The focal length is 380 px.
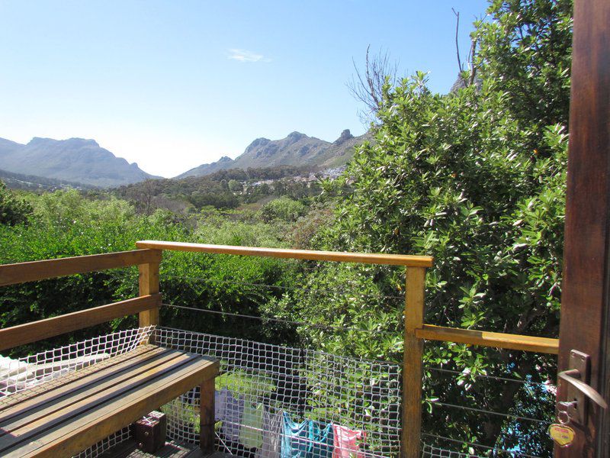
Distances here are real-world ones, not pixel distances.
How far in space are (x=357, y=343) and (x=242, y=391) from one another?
1.02m

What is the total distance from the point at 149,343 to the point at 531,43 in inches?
136

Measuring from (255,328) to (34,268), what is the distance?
3.23 metres

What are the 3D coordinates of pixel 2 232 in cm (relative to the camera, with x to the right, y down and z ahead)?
(-450, 5, 573)

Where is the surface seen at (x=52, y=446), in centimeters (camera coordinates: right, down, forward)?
(-82, 71, 125)

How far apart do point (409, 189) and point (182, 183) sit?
2968 centimetres

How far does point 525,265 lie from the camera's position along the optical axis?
2250mm

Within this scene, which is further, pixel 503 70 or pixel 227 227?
pixel 227 227

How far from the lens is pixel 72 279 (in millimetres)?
4383

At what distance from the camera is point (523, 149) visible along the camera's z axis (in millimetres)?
2723

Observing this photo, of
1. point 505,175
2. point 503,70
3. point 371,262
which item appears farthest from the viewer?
point 503,70

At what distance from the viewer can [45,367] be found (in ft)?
6.93

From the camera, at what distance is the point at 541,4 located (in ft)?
9.64

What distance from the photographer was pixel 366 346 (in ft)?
7.32

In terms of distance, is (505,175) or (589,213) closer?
(589,213)

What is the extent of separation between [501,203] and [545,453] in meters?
1.73

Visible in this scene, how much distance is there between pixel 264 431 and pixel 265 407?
2.04 ft

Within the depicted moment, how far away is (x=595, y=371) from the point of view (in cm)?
100

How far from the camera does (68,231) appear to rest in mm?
5871

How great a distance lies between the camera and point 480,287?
2.25 meters

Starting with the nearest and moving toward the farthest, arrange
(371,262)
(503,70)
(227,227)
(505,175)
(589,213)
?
(589,213) → (371,262) → (505,175) → (503,70) → (227,227)

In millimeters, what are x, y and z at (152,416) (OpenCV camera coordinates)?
(-816, 1004, 2064)
